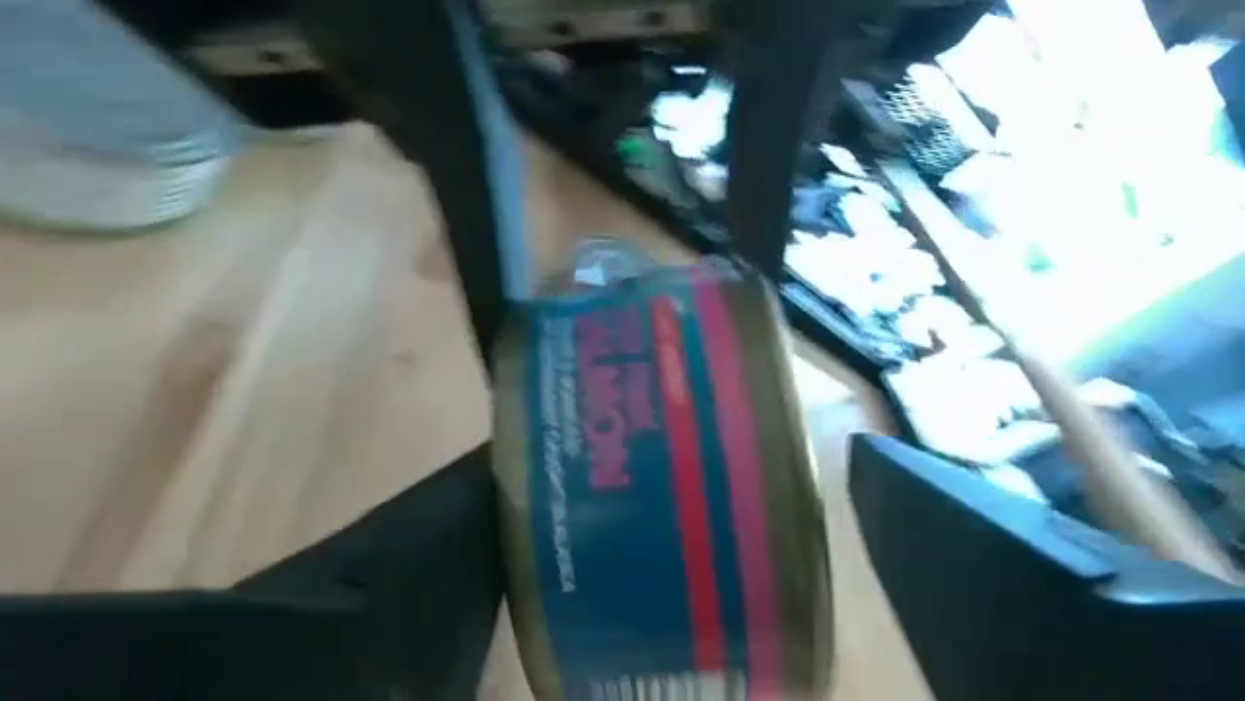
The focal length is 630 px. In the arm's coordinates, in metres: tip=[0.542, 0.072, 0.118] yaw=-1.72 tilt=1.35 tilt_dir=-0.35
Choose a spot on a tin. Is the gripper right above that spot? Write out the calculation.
Tin: pixel (652, 458)
Spot straight below the gripper: (384, 688)
Error right in the picture ≈ -0.020 m (measured in the arm's xy plane; from this camera angle, the point appears right of the landing spot)
Error up in the picture ≈ -0.018 m (measured in the arm's xy plane; from this camera angle, the point appears above the landing spot)
Picture right, in the arm's axes = (cos(yaw), sin(yaw)) = (cos(-1.72), sin(-1.72)) = (-0.149, -0.989)
Picture up, in the arm's axes = (-sin(yaw), cos(yaw)) = (0.989, -0.149)
Move = error right * picture right + error up * picture up = -0.020 * (-0.149, -0.989) + (-0.018) * (0.989, -0.149) = (-0.015, 0.022) m
New position = tip + move = (0.542, 0.072) + (-0.015, 0.022) = (0.527, 0.094) m
Distance to move = sqrt((-0.015)^2 + 0.022^2) = 0.027 m
Lined up (within 0.02 m)? 0.027 >= 0.02, so no
